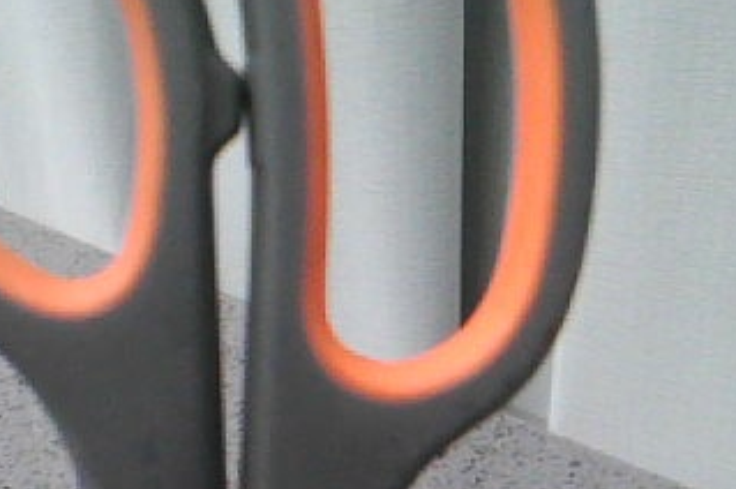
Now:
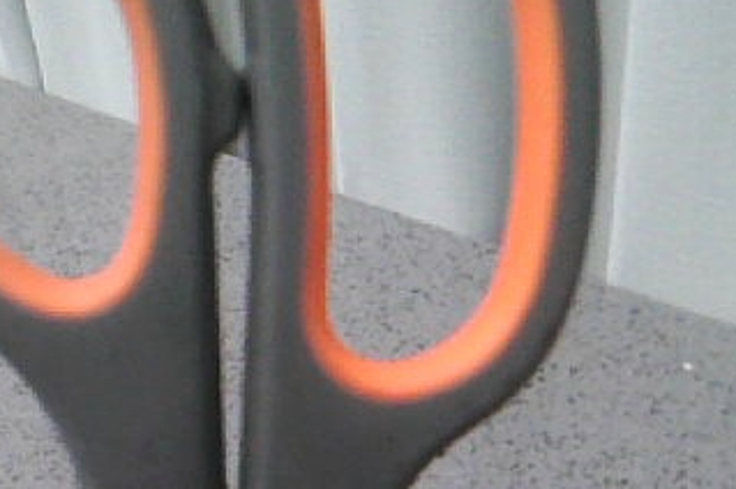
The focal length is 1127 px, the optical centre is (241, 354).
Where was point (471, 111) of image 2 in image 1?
[416, 255]
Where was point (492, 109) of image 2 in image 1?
[436, 254]
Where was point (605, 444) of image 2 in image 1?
out of view
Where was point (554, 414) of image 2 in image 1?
out of view
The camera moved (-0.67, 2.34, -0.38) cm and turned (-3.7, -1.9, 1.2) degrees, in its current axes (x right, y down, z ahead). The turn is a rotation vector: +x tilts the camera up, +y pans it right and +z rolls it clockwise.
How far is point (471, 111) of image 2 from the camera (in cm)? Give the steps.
Same point in image 1: (416, 255)
Lens distortion: small
With the camera's turn undone = (416, 255) rotated by (3.7, 1.9, -1.2) degrees = (453, 176)
Shift in y = 176 − 111 = 65 px
Pixels from centre = 176 − 354 = -178 px
Depth = (focal length × move down − pixels from centre × move ahead) ÷ shift = (1127 × 2.34 − (-178) × (-0.38)) ÷ 65 = (2637.18 − 67.64) ÷ 65 = 2569.54 ÷ 65 = 39.5 cm
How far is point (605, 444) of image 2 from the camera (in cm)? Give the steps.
Same point in image 1: out of view, so can't triangulate
Depth by eye ≈ 31.7 cm
